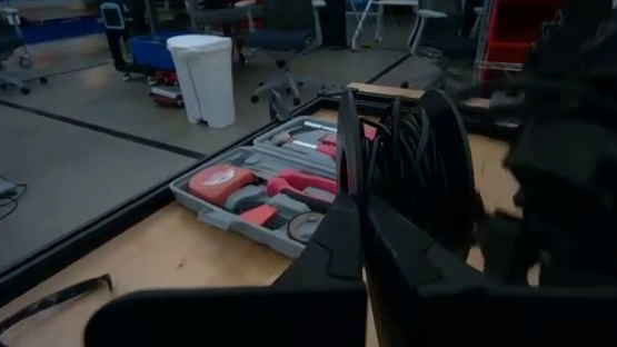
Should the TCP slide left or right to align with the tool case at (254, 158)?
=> left
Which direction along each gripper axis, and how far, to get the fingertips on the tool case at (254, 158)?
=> left: 108 mm / down: 108 mm / forward: 322 mm
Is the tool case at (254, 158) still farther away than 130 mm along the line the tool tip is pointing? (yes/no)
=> yes
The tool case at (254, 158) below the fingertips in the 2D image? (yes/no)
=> no
